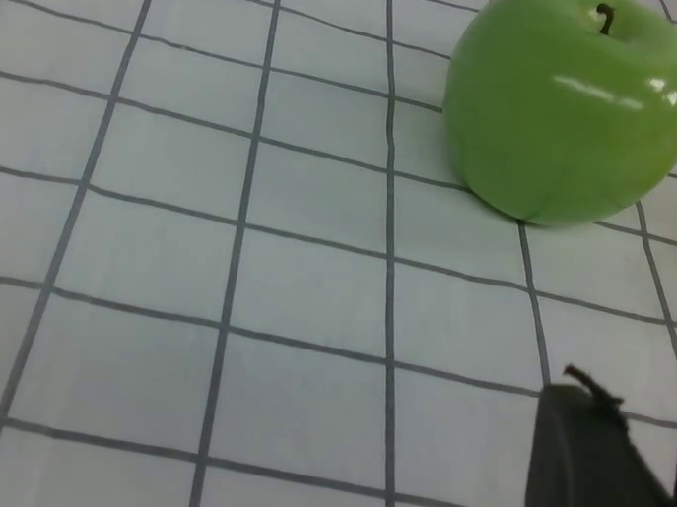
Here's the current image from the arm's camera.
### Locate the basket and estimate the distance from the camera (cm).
Basket not visible.

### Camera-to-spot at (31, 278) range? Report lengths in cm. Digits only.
24

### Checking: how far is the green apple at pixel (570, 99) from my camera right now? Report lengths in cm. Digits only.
27

